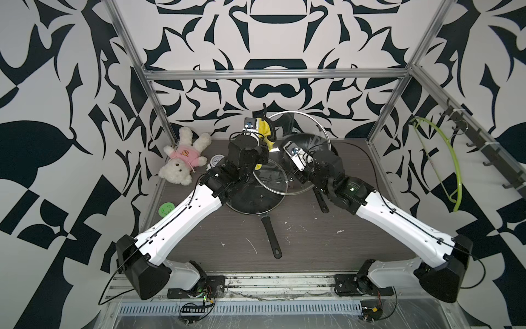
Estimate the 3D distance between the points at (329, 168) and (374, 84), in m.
0.74
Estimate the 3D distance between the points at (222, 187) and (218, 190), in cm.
1.1
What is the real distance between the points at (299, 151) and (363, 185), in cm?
18.7
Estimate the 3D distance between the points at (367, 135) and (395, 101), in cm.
26.5
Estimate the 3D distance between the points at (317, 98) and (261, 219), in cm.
67.9
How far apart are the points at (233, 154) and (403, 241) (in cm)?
42.8
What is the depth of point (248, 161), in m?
0.51
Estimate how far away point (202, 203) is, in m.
0.46
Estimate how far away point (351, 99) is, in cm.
108.0
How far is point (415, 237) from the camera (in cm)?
43.3
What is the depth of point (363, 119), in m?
1.18
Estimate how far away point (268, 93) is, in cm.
105.1
